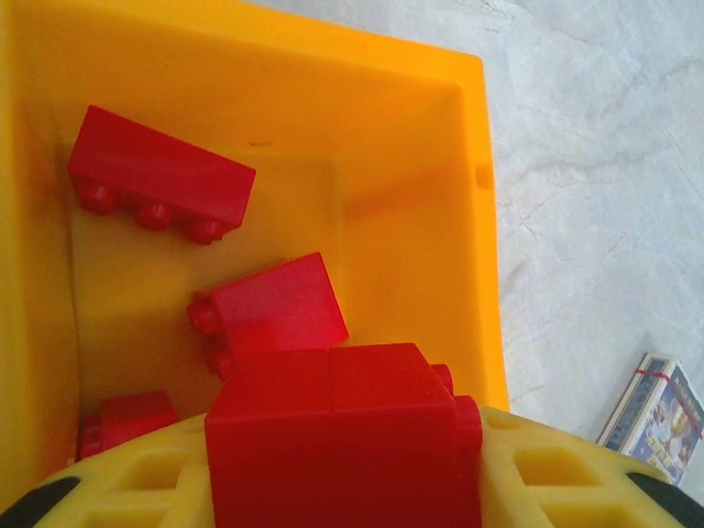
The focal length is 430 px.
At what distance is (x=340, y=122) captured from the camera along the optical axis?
0.142 meters

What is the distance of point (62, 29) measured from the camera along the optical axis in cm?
8.7

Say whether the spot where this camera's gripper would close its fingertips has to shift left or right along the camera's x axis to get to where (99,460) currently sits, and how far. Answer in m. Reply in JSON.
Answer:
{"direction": "left", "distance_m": 0.040}

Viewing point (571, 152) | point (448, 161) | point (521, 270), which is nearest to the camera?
point (448, 161)

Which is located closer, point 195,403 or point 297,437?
point 297,437

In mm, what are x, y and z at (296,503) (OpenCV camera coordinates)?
(-7, 36, 64)

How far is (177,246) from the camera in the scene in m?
0.153

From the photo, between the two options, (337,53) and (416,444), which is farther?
(337,53)

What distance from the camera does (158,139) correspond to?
123 mm

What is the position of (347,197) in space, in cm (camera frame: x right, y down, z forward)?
(0.1, -2.8, 17.9)

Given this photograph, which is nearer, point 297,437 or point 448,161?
point 297,437

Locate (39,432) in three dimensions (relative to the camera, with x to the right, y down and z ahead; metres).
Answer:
(-0.057, 0.031, 0.080)

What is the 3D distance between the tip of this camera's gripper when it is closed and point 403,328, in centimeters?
6.2

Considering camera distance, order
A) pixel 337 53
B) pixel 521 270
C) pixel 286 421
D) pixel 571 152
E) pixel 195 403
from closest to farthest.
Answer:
1. pixel 286 421
2. pixel 337 53
3. pixel 195 403
4. pixel 521 270
5. pixel 571 152

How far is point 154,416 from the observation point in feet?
0.417

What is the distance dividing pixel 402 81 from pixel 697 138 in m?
0.346

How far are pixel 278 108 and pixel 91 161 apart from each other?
0.054 metres

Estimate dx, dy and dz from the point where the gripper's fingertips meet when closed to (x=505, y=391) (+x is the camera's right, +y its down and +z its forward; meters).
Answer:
(0.045, 0.001, 0.031)

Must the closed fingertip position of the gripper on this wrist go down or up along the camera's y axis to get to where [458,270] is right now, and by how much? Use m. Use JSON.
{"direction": "up", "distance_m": 0.034}

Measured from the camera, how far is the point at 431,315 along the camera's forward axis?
13.7 centimetres

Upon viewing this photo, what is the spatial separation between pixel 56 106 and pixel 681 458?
1.202 feet

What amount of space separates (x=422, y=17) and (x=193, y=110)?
142 mm

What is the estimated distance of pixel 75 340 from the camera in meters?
0.131

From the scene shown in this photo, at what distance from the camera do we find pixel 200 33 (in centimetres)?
8.9

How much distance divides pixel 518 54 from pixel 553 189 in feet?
0.261

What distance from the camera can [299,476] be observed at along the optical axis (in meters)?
0.063

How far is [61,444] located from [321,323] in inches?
3.03
